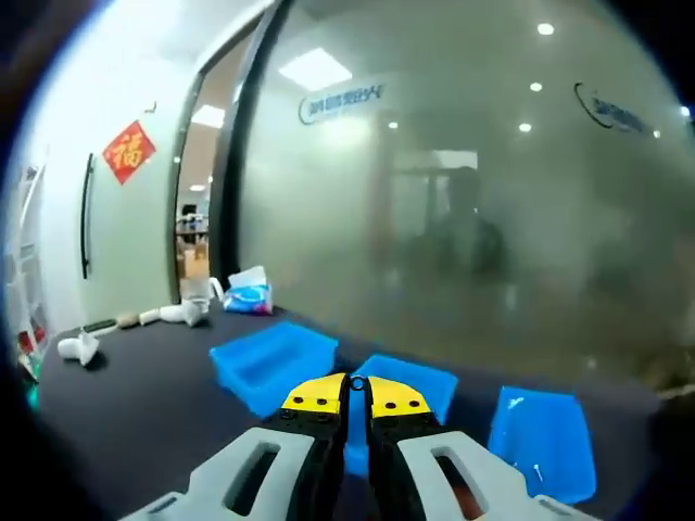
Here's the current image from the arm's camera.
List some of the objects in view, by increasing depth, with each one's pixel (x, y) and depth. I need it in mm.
1. blue plastic tray: [438, 388]; 245 mm
2. blue plastic tray: [262, 368]; 312 mm

